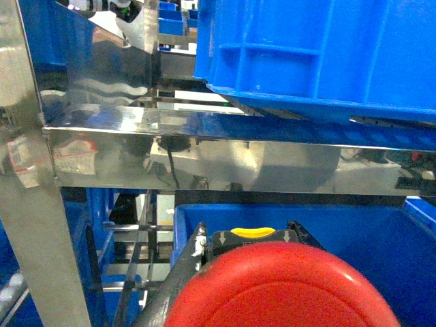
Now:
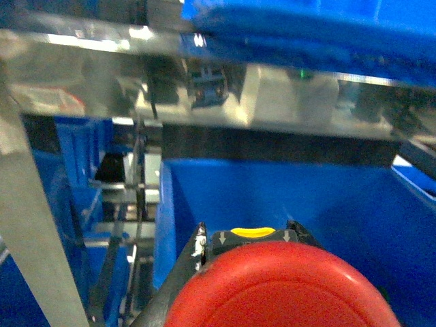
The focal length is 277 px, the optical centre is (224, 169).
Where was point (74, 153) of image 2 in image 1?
[91, 197]
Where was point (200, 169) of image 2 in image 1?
[213, 212]
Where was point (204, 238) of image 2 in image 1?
on the gripper
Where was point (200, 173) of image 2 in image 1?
[213, 216]
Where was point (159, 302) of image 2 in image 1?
on the gripper
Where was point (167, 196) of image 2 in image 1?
[182, 242]
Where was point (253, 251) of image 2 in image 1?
on the gripper
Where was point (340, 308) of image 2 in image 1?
on the gripper
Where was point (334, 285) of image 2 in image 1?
on the gripper
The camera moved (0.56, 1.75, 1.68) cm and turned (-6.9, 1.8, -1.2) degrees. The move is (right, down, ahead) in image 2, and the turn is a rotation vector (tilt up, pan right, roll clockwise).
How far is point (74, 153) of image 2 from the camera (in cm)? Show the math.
Same point in image 1: (91, 197)
Lens distortion: small
Corrected for the turn = (91, 197) rotated by (6.9, -1.8, 1.2) degrees = (81, 161)
Disparity in y = 161 - 153 = 8 px, too small to triangulate
Depth ≈ 62.9 cm
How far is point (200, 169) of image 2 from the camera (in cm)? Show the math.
Same point in image 1: (213, 212)
Lens distortion: small
Corrected for the turn = (213, 212) rotated by (6.9, -1.8, 1.2) degrees = (204, 178)
Disparity in y = 178 - 169 = 9 px, too small to triangulate
Depth ≈ 48.7 cm
